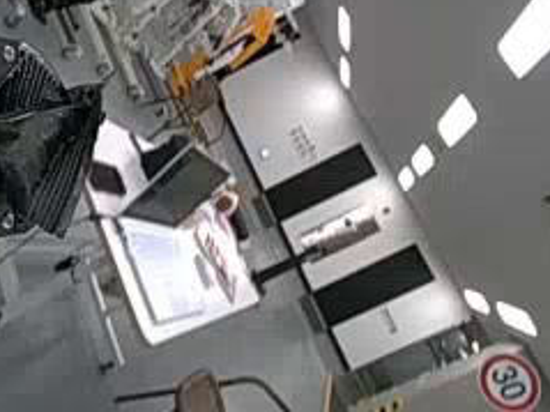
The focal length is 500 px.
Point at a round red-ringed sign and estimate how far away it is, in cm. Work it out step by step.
Position in the image: (512, 380)
Opposite edges: (479, 383), (539, 383)
Apparent span = 539 − 479 = 60 px
Physical span ≈ 45.3 cm
Distance = focal length × physical span ÷ apparent span = 500 × 45.3 ÷ 60 = 377.5 cm
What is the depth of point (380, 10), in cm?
567.6
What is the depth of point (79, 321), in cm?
207.0
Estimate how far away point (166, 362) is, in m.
2.673
